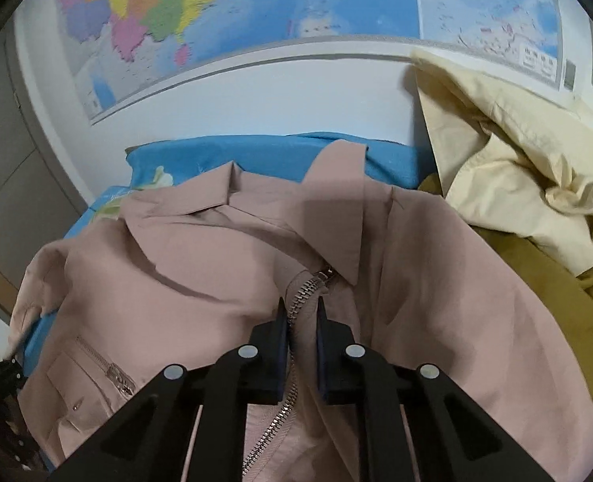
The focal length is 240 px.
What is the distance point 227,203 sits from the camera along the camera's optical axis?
215 mm

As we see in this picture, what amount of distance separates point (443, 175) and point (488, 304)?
0.097 metres

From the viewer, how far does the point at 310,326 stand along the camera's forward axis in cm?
10.3

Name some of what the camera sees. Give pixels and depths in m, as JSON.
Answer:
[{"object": "zipped chest pocket", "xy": [107, 369], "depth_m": 0.119}]

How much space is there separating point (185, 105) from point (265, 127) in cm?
14.1

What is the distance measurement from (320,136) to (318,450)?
0.265 m

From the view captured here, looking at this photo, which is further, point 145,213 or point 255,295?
point 145,213

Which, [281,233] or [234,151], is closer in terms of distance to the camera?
[281,233]

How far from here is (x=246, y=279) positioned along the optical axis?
0.145 meters

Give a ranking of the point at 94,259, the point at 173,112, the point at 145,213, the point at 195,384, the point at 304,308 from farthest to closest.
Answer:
1. the point at 173,112
2. the point at 145,213
3. the point at 94,259
4. the point at 304,308
5. the point at 195,384

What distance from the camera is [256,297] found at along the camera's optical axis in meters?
0.137

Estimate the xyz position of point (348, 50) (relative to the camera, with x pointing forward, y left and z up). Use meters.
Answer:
(0.163, -0.046, 0.168)

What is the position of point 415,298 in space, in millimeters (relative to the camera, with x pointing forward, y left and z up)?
(104, -57, -27)

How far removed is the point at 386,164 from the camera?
209 mm

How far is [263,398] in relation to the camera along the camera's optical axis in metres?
0.063

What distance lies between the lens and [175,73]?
0.248 metres

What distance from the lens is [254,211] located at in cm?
20.3

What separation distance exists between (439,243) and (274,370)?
0.303ft
